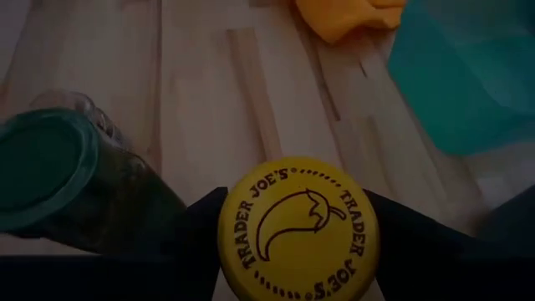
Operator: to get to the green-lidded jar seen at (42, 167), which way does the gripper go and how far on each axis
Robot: Should be 0.085 m left, 0.020 m up and 0.015 m back.
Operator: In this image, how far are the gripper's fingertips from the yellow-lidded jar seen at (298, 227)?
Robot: Distance is 0.033 m.
